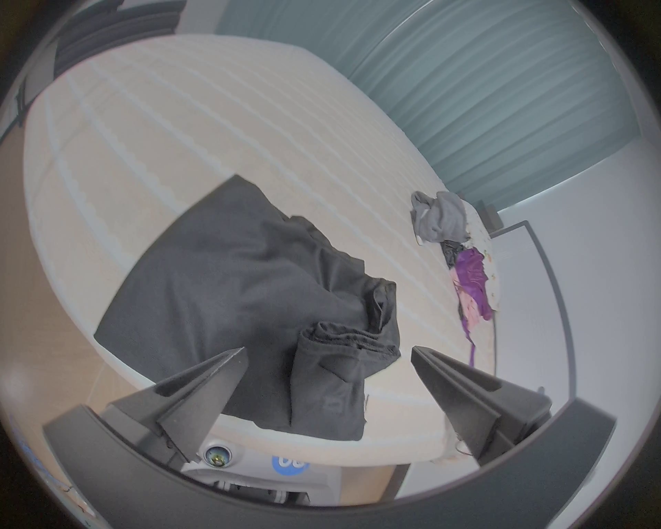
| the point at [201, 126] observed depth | 0.189 meters |
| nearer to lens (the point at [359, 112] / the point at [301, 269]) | The point at [301, 269] |
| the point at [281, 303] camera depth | 0.179 meters |
